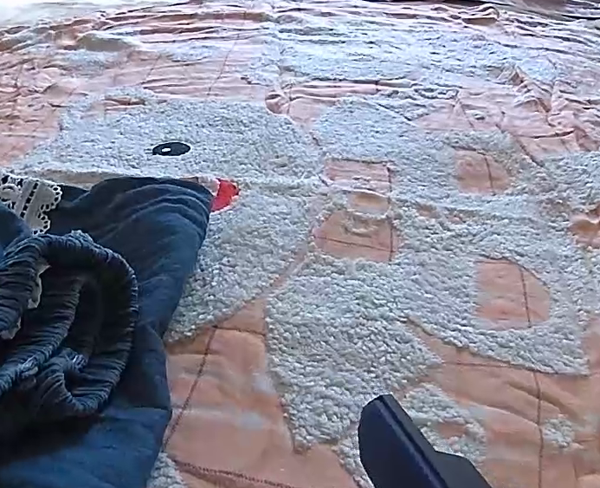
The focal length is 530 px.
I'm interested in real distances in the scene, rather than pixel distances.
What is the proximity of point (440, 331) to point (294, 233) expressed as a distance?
0.341 feet

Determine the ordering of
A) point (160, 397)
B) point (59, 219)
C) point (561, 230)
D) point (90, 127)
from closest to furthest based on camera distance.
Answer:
point (160, 397), point (59, 219), point (561, 230), point (90, 127)

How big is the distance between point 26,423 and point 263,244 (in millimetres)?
168

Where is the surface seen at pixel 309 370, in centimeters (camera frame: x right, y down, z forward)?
(0.6, 5.7, 23.7)

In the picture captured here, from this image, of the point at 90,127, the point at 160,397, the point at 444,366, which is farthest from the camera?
the point at 90,127

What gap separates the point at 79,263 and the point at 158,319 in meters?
0.04

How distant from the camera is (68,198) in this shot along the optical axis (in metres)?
0.29

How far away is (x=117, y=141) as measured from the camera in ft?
1.36

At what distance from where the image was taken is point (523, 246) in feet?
1.01

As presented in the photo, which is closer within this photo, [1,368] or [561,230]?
[1,368]

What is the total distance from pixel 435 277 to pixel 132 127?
0.29 meters

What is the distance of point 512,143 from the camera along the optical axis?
0.40 metres

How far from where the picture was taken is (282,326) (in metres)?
0.26

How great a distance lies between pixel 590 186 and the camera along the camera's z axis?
350mm

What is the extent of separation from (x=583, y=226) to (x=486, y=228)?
75 mm

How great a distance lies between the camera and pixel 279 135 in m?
0.41

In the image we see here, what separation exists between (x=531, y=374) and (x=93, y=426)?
0.657 ft

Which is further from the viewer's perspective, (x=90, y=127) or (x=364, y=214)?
(x=90, y=127)

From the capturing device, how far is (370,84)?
0.50 m

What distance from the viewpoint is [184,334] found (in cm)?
25.1

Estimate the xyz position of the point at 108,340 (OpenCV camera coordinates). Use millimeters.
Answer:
(-82, 42, 217)

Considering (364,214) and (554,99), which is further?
(554,99)

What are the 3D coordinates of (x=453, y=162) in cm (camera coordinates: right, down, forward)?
(11.6, -5.9, 38.1)
